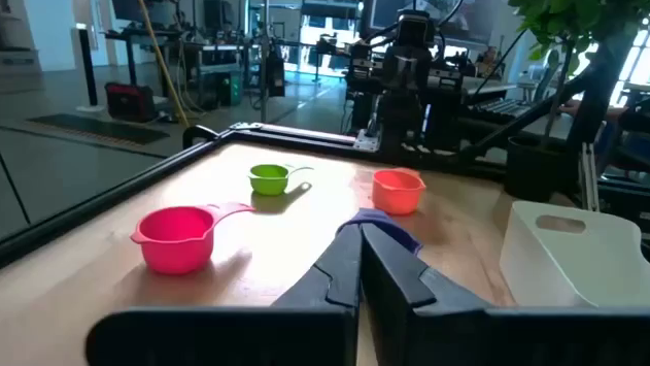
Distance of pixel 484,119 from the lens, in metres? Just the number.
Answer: 1.02
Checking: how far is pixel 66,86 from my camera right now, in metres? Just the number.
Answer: 5.01
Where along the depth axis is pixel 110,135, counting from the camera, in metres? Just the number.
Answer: 3.61
